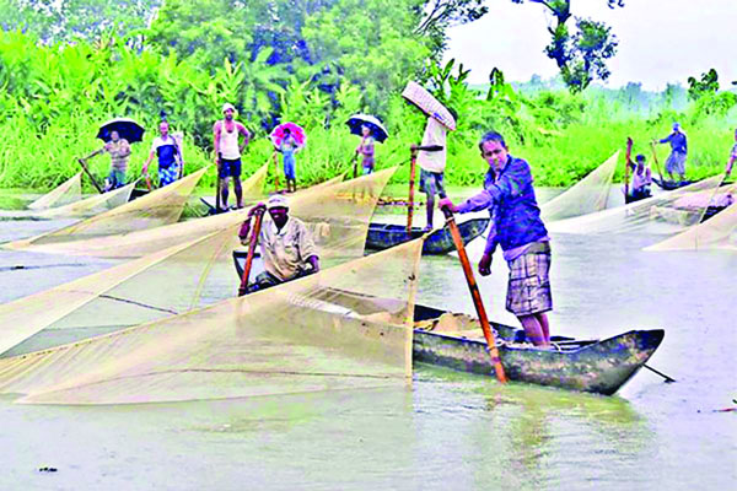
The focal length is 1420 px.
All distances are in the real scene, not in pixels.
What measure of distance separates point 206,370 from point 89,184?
61.7ft

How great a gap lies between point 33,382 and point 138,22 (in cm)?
4178

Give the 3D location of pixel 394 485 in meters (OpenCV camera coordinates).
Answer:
(0.11, 0.99, 5.88)

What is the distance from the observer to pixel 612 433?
6.78m

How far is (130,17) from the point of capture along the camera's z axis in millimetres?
50594

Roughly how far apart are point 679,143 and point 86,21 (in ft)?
112

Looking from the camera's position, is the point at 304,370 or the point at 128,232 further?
the point at 128,232

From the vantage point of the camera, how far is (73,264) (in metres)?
13.8

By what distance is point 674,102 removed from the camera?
36.3 meters

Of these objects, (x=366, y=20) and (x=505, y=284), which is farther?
(x=366, y=20)

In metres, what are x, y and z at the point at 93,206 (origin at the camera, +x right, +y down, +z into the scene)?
(-3.56, -0.50, 18.42)

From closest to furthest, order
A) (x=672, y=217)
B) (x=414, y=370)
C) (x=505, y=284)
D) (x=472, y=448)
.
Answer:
(x=472, y=448), (x=414, y=370), (x=505, y=284), (x=672, y=217)

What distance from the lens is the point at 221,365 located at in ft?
24.4

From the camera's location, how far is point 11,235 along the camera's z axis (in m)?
16.9

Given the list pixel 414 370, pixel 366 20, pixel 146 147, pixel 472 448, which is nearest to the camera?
pixel 472 448

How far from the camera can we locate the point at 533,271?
298 inches

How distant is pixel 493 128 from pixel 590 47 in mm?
7488

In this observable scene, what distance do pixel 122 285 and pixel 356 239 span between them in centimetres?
288

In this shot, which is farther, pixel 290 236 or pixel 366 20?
pixel 366 20

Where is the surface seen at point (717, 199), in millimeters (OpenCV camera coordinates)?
(4020, -530, 16328)

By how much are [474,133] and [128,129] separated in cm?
1224

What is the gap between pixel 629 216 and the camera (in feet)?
55.3

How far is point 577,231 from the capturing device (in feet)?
56.9
